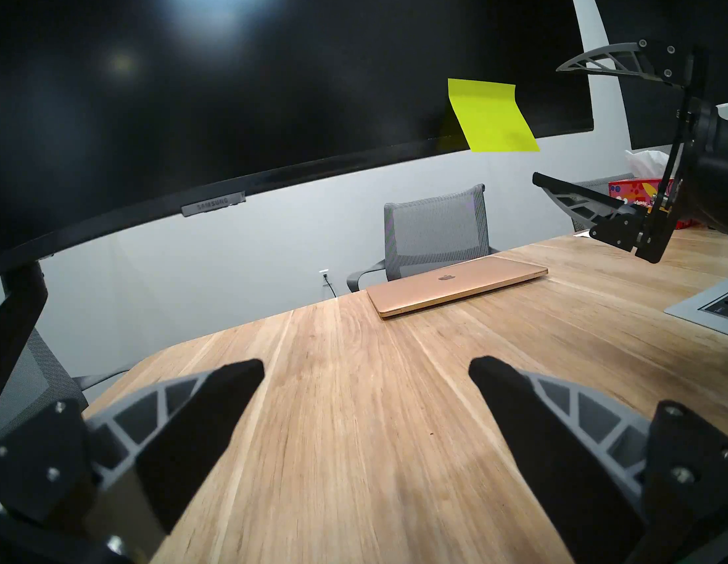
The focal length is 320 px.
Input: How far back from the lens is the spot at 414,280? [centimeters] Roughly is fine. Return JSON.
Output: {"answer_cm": 66}
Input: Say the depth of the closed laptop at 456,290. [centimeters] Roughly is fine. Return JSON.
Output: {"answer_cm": 53}
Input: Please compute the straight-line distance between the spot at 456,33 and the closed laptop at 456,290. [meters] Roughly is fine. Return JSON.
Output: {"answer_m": 0.37}
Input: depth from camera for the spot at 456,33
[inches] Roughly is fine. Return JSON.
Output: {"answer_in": 10}
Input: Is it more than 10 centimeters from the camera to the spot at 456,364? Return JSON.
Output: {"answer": true}
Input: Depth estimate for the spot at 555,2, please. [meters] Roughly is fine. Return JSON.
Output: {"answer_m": 0.28}
